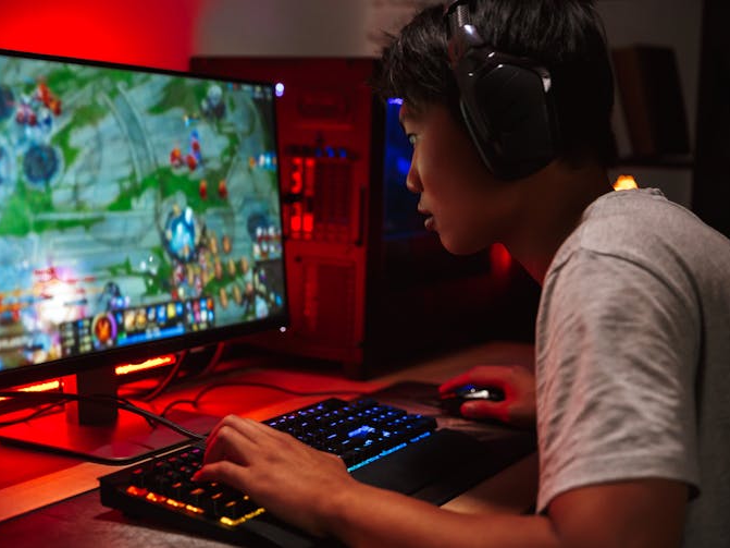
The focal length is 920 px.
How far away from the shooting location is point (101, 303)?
110 centimetres

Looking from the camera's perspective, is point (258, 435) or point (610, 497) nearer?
point (610, 497)

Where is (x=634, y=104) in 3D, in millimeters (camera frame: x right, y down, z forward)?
(694, -437, 2357)

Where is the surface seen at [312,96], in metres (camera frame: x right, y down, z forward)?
(-0.08, -0.28, 1.47)

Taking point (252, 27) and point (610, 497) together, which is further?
point (252, 27)

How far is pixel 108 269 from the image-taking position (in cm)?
111

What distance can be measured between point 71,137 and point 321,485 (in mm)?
525

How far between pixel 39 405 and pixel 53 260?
11.7 inches

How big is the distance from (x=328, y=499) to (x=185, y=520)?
5.5 inches

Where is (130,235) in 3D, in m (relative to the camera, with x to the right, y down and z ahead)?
(-0.29, -0.05, 1.14)

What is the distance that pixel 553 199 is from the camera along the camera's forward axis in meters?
0.90

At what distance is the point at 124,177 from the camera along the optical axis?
3.71ft

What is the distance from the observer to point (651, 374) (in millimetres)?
654

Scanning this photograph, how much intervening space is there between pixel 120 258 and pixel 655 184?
1.84 metres

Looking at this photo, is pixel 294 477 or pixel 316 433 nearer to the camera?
pixel 294 477

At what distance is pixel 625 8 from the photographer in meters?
2.50

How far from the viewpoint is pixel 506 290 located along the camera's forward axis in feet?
6.01

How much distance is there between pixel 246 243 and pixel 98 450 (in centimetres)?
38

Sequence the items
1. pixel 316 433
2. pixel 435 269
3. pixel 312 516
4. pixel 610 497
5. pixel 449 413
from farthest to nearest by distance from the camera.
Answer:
pixel 435 269
pixel 449 413
pixel 316 433
pixel 312 516
pixel 610 497

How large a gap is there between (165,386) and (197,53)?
2.02 ft

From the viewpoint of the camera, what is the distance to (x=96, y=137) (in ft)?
3.60

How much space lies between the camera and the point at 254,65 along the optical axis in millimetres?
1520

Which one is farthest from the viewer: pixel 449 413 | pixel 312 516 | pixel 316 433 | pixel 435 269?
pixel 435 269
